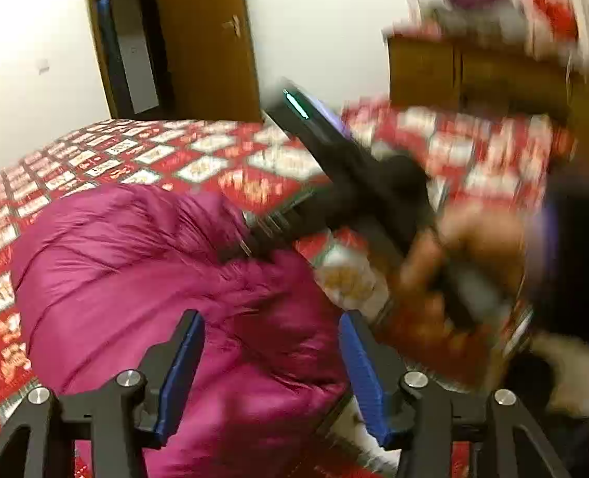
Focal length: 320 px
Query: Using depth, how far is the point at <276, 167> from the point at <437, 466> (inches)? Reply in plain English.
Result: It's about 18.8 inches.
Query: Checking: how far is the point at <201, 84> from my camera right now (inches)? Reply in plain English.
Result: About 96.6 inches.
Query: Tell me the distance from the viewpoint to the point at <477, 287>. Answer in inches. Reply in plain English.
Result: That's 6.7 inches.
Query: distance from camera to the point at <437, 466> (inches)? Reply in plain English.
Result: Depth: 2.0 inches.
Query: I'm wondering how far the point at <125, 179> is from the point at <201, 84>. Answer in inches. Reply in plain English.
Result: It comes to 91.1 inches.
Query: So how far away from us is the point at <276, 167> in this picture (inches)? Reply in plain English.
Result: The point at <276, 167> sits about 19.5 inches away.
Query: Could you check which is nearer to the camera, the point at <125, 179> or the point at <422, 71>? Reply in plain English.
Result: The point at <125, 179> is closest.
